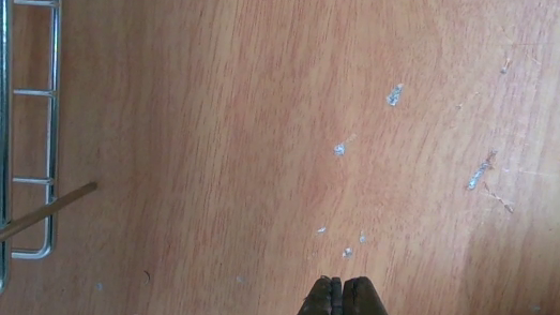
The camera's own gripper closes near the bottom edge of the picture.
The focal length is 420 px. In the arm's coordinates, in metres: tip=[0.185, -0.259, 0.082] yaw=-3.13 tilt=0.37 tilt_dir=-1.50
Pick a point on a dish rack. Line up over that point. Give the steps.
Dish rack: pixel (50, 147)
Where the gripper would land: (347, 219)
Gap right in the picture: about -0.119 m
Gap up in the picture: about 0.028 m
Picture right, in the arm's axes = (cos(yaw), sin(yaw)) = (cos(-3.13), sin(-3.13)) = (-1.000, -0.012)
Picture up, in the arm's axes = (-sin(yaw), cos(yaw)) = (0.012, -1.000)
Move = gap right * picture right + gap up * picture up = -0.119 * (-1.000, -0.012) + 0.028 * (0.012, -1.000) = (0.119, -0.027) m
Goal = tip + move = (0.185, -0.259) + (0.119, -0.027) = (0.304, -0.286) m
Length of the move = sqrt(0.119^2 + (-0.027)^2) = 0.122 m
Lined up before the move (within 0.02 m)? 0.122 >= 0.02, so no
